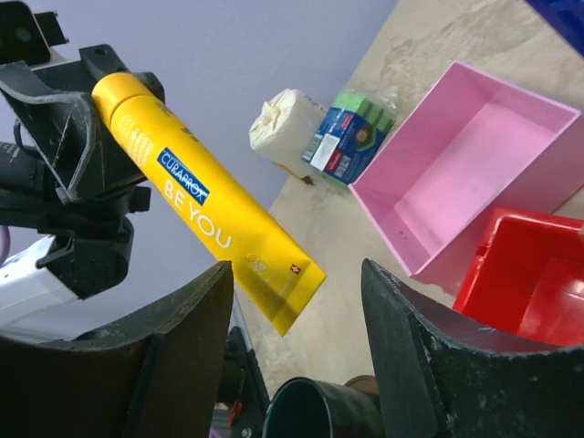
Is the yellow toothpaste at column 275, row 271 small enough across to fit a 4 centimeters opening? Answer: Yes.
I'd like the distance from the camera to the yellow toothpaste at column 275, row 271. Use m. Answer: 0.133 meters.
